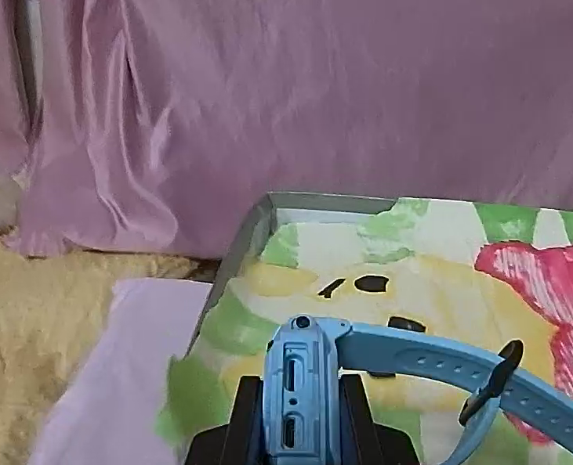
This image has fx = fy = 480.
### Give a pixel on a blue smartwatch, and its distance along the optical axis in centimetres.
(433, 362), 13.0 centimeters

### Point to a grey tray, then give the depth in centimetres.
(246, 232), 31.7 centimeters

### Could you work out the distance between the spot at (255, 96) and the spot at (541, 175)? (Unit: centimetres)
They're about 62.0 centimeters apart.

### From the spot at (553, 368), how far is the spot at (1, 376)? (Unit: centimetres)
approx 64.5 centimeters

